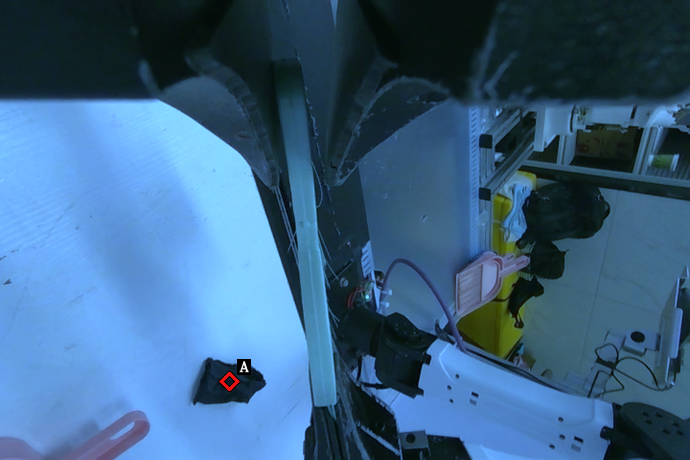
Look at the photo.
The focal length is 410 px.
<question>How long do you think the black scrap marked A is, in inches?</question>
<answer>2.7</answer>
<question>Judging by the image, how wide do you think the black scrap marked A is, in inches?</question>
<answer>1.8</answer>
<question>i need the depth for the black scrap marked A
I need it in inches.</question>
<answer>18.6</answer>
